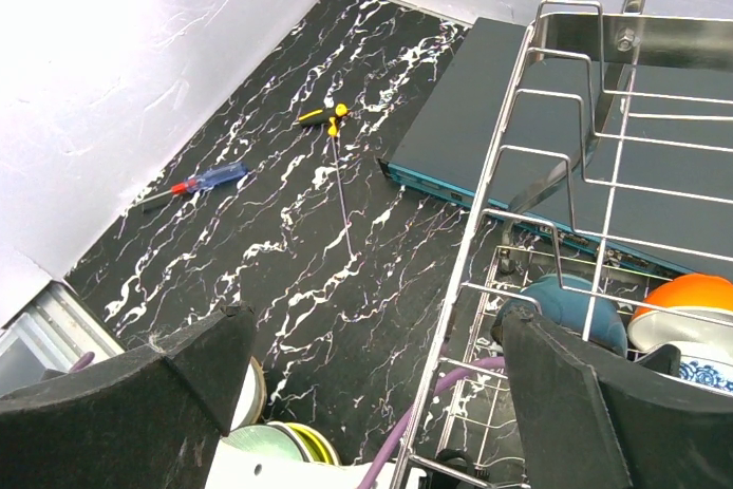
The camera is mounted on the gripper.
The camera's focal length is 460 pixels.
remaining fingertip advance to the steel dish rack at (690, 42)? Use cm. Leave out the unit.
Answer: 14.1
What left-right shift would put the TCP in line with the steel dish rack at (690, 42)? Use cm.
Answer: right by 15.3
